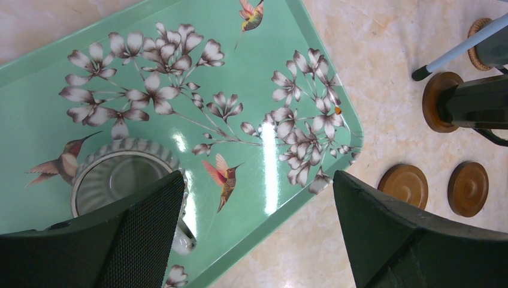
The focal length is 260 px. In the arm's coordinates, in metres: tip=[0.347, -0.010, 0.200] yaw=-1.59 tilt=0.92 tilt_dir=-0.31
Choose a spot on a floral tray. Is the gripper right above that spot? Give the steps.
Floral tray: at (35, 78)
Where the gripper would land: (207, 159)
Error right in the image ≈ -0.169 m
Error up in the image ≈ 0.082 m
Image right, in the arm's axes = (cos(yaw), sin(yaw)) = (cos(-1.59), sin(-1.59)) = (-0.019, -1.000)
Image up, in the arm's axes = (-sin(yaw), cos(yaw)) = (1.000, -0.019)
Move = error right * image right + error up * image up = -0.169 * (-0.019, -1.000) + 0.082 * (1.000, -0.019) = (0.085, 0.167) m
New position = tip + move = (0.347, -0.010) + (0.085, 0.167) = (0.432, 0.157) m
Length of the move = sqrt(0.085^2 + 0.167^2) = 0.187 m
Lined up (within 0.02 m)? 0.187 >= 0.02, so no
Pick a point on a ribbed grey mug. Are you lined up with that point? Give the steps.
Ribbed grey mug: at (120, 174)
Where the gripper would land: (207, 159)
Error right in the image ≈ -0.095 m
Error up in the image ≈ -0.015 m
Image right, in the arm's axes = (cos(yaw), sin(yaw)) = (cos(-1.59), sin(-1.59)) = (-0.019, -1.000)
Image up, in the arm's axes = (-sin(yaw), cos(yaw)) = (1.000, -0.019)
Move = error right * image right + error up * image up = -0.095 * (-0.019, -1.000) + (-0.015) * (1.000, -0.019) = (-0.013, 0.095) m
New position = tip + move = (0.347, -0.010) + (-0.013, 0.095) = (0.334, 0.085) m
Length of the move = sqrt((-0.013)^2 + 0.095^2) = 0.096 m
Lined up (within 0.02 m)? 0.096 >= 0.02, so no
